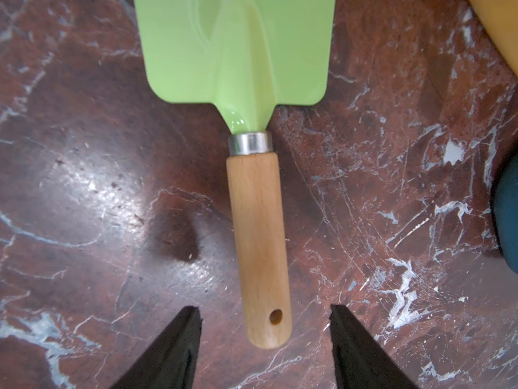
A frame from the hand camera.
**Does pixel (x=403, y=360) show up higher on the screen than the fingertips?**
No.

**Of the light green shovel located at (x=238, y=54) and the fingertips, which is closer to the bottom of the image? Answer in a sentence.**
The fingertips are nearer the bottom of the image than the light green shovel located at (x=238, y=54).

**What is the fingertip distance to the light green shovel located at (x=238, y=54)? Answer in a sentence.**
Right now, the light green shovel located at (x=238, y=54) is 10.1 centimeters from the gripper tips.

